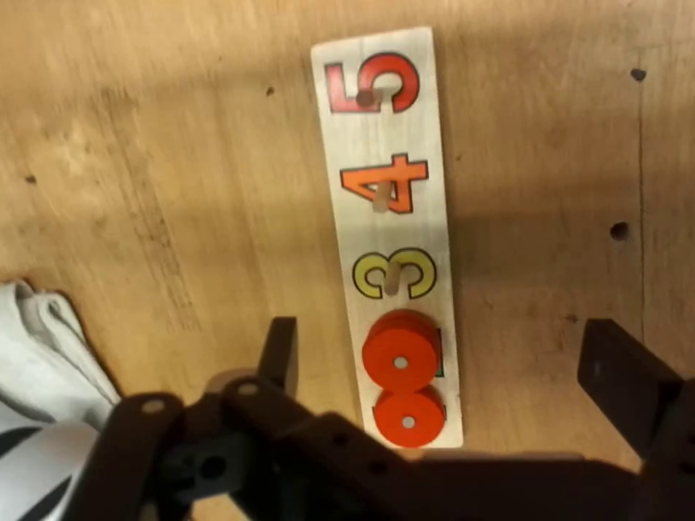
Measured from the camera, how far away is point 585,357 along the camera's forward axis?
0.521ft

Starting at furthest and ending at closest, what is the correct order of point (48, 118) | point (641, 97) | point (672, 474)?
1. point (48, 118)
2. point (641, 97)
3. point (672, 474)

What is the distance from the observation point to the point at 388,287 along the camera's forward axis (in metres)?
0.263

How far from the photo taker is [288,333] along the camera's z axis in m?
0.142

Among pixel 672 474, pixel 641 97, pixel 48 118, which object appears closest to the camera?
pixel 672 474

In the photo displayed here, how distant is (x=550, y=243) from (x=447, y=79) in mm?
93

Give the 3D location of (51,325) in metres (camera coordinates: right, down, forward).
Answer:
(-0.170, 0.037, 0.303)

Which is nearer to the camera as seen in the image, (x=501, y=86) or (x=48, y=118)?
(x=501, y=86)

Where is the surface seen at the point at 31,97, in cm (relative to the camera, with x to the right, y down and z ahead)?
(-16.2, -8.4, 27.1)

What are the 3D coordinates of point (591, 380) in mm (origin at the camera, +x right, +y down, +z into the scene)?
(70, 35, 154)

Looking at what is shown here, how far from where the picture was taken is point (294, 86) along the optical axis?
25.1cm

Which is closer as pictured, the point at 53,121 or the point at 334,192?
the point at 334,192

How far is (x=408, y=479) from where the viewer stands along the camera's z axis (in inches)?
3.19

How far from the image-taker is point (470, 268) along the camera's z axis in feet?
0.879

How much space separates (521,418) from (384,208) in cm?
14.2

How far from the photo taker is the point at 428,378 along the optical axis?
0.255m

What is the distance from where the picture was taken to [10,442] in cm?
30.1

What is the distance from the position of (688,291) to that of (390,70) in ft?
0.578

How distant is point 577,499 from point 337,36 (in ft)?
0.701

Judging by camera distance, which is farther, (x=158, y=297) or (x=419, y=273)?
(x=158, y=297)

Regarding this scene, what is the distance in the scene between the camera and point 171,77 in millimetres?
258

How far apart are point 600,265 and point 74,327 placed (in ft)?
0.943
